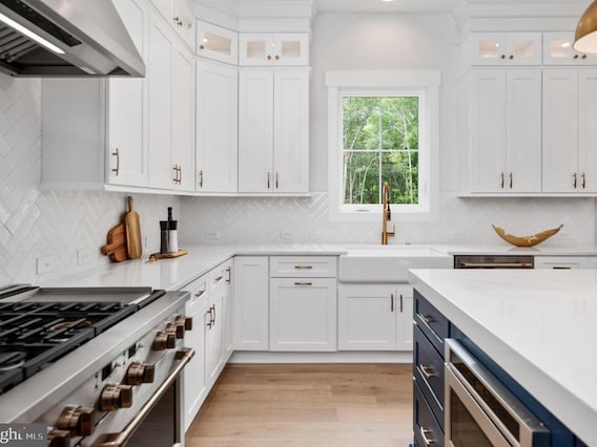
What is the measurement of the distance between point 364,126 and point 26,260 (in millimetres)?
3091

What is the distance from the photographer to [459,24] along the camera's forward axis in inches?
150

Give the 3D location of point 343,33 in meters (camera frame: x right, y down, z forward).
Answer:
(0.42, -1.81, 3.97)

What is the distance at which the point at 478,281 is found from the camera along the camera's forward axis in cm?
171

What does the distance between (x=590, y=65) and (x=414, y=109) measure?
4.87 feet

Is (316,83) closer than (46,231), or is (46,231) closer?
(46,231)

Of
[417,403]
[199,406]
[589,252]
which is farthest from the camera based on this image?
[589,252]

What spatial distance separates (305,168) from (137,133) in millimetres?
1663

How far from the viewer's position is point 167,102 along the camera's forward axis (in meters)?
2.79

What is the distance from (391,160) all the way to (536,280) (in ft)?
8.36

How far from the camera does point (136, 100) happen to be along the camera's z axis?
7.43ft

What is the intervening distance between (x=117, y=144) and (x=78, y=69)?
43 cm

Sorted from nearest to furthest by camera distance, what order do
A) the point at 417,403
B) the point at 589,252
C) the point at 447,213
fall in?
the point at 417,403 → the point at 589,252 → the point at 447,213

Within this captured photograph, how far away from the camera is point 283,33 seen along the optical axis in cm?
364

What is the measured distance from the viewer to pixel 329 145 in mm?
3977

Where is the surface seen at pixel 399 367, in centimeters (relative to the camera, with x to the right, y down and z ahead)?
(80, 114, 331)

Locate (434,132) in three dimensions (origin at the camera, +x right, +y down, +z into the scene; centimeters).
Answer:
(128, -86, 393)

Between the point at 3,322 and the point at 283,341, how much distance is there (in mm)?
2368

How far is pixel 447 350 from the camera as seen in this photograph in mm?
1353

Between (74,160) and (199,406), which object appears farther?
(199,406)

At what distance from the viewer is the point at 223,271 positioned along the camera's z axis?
119 inches

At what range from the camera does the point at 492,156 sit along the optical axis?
3.59m
